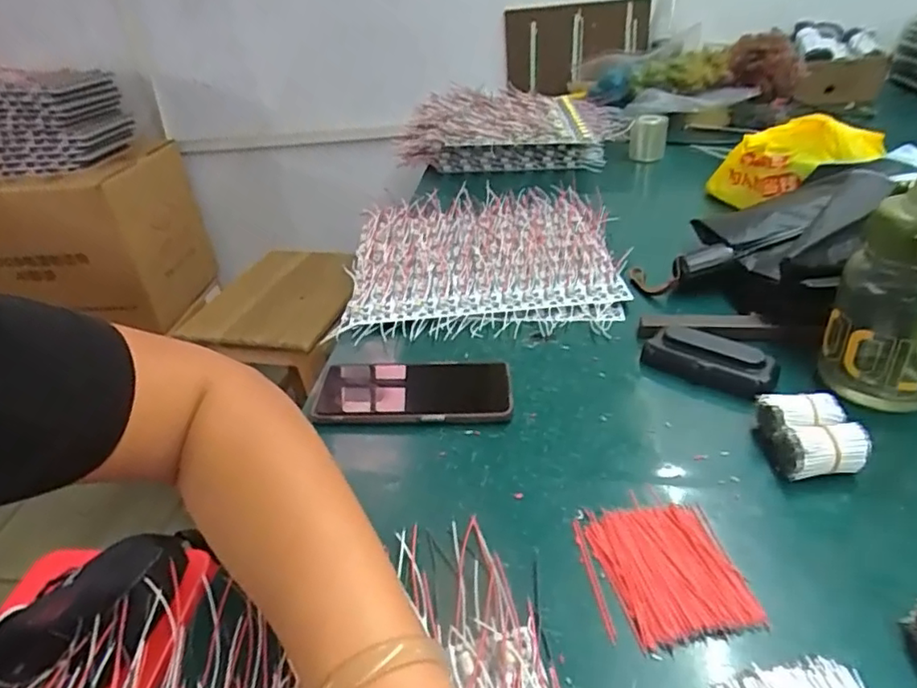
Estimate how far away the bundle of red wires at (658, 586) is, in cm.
35.4
